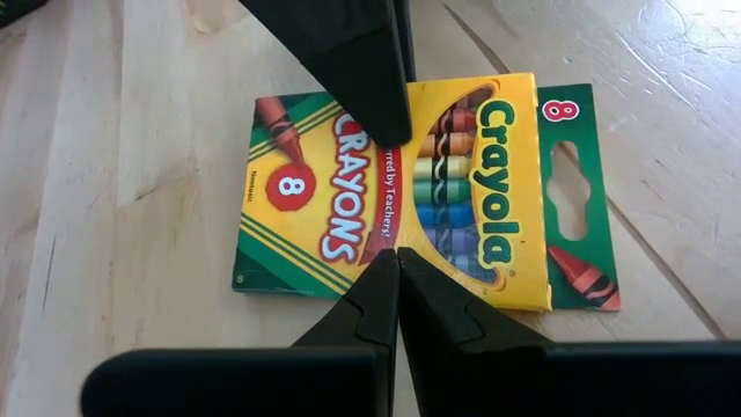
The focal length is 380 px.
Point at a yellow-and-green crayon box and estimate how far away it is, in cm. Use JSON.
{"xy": [349, 198], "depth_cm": 11.2}
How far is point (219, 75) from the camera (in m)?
0.166
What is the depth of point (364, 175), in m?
0.114
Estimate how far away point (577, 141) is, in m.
0.108
